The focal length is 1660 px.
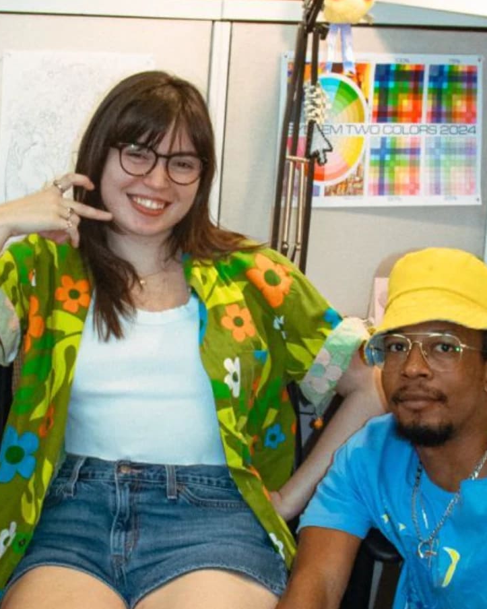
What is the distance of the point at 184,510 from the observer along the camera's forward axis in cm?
220

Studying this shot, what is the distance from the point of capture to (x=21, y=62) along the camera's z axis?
2.46 m

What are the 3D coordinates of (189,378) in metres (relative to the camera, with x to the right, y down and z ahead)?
(-0.07, 0.10, 2.25)

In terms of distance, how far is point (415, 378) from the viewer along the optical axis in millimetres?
2061

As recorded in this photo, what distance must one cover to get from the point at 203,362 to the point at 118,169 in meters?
0.28

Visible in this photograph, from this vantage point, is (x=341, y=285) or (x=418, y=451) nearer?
(x=418, y=451)

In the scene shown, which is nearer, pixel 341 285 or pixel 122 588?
pixel 122 588

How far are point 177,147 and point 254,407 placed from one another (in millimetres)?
378

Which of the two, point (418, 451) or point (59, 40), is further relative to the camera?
point (59, 40)

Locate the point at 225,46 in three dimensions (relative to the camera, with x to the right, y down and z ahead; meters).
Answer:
(-0.03, -0.40, 2.61)

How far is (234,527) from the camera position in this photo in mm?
2197

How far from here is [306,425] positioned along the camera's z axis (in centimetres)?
256

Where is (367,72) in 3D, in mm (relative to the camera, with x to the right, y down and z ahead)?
(204, -382, 2745)

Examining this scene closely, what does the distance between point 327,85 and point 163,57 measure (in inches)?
11.5

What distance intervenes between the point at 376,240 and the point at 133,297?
671mm

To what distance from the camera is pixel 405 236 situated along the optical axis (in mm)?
2861

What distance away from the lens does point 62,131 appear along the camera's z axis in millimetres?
2502

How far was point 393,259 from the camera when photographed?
2.84 meters

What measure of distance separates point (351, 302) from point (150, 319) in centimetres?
65

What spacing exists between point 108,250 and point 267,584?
505 mm

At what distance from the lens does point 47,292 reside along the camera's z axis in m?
2.24
